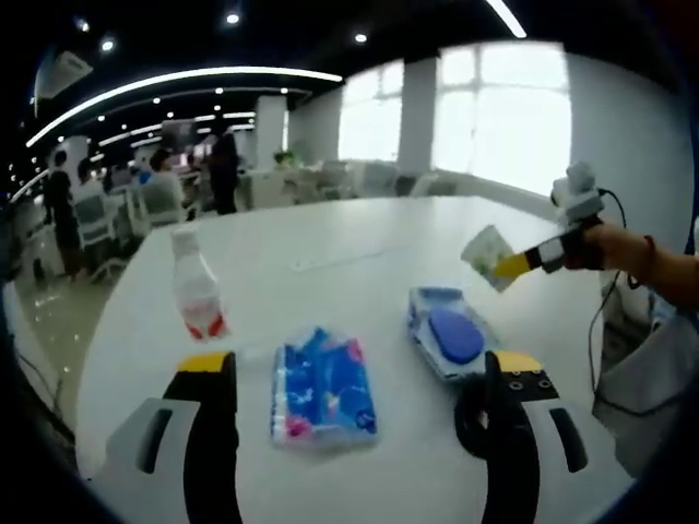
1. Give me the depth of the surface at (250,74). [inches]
Roughly 125.8 inches.
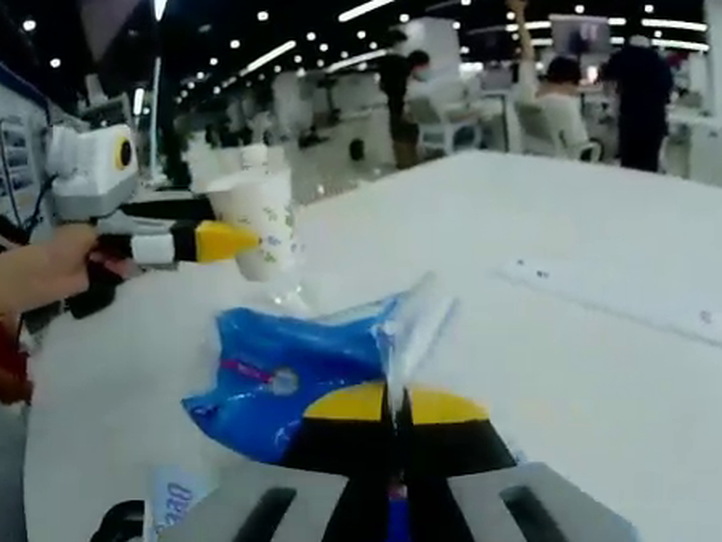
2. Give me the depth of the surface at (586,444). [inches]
Roughly 6.3 inches.
